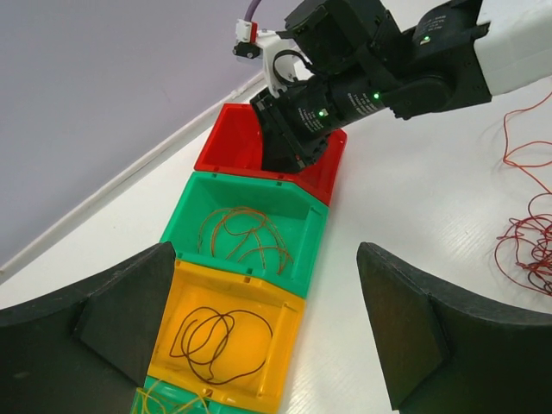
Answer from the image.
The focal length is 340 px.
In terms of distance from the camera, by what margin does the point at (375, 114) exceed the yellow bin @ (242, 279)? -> 0.163m.
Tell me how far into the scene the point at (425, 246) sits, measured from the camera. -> 0.405m.
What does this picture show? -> A robot arm reaches into a red bin in a row of colorful bins, some holding thin cords, on a white table with a tangle of red cord to the right.
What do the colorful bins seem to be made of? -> Plastic.
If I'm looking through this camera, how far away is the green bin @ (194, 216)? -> 0.439m.
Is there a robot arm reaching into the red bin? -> Yes, there is.
